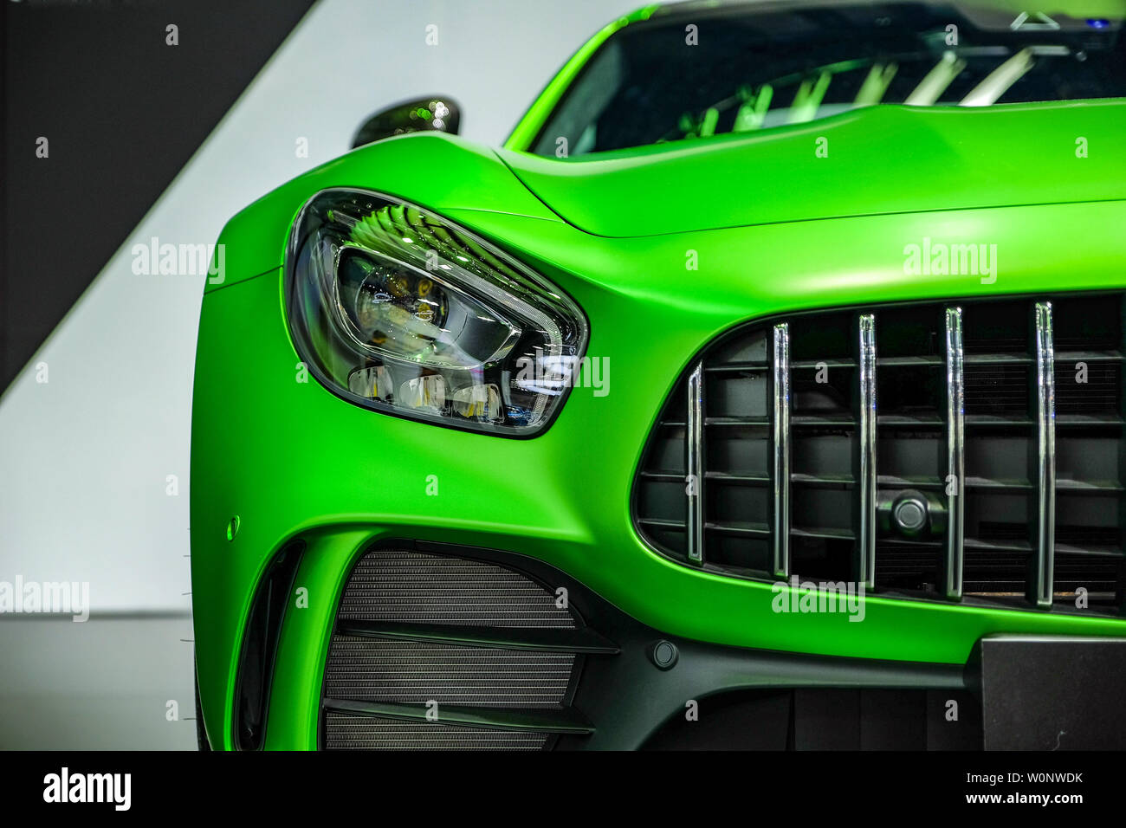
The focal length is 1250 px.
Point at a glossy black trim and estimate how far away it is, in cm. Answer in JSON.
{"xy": [263, 647], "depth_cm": 119.8}
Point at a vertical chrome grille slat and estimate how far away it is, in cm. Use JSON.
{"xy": [1044, 462], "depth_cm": 107.9}
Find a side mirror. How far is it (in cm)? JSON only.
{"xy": [410, 119], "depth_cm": 177.7}
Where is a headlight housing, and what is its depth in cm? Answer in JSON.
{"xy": [426, 318], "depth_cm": 118.1}
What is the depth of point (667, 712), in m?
1.16
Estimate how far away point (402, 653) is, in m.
1.20
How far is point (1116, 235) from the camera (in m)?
1.07
